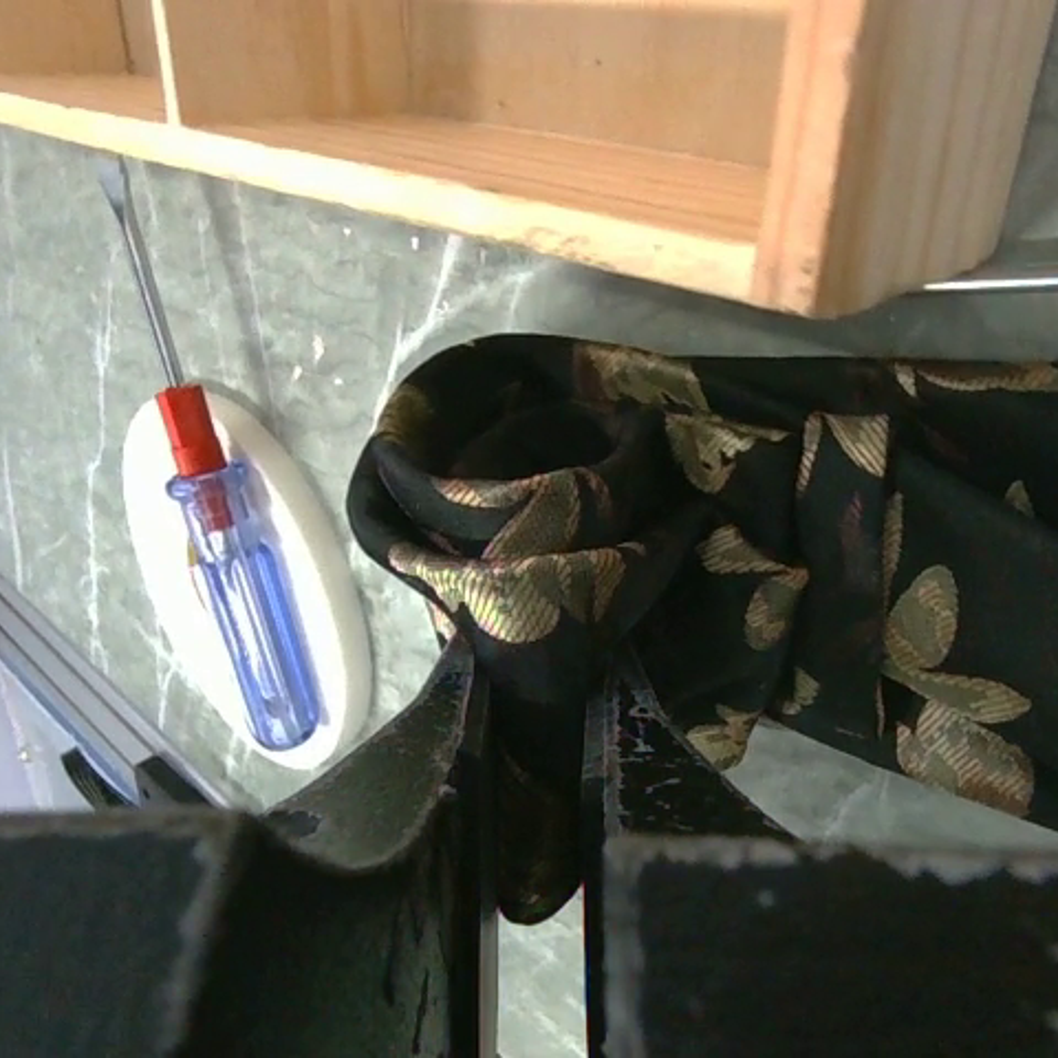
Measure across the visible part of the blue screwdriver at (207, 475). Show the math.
Physical size ~ 17.2 cm
Edge pixels: (102, 170), (299, 743)
Apparent size = sqrt((299 - 102)**2 + (743 - 170)**2) = 606 px
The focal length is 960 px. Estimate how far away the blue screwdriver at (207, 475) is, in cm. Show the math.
Depth = focal length * physical size / apparent size = 960 * 17.2 / 606 = 27.2 cm
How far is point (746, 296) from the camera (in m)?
0.091
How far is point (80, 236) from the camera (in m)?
0.299
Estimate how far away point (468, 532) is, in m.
0.118
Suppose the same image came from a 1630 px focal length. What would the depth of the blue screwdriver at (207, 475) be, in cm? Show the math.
Depth = focal length * physical size / apparent size = 1630 * 17.2 / 606 = 46.3 cm
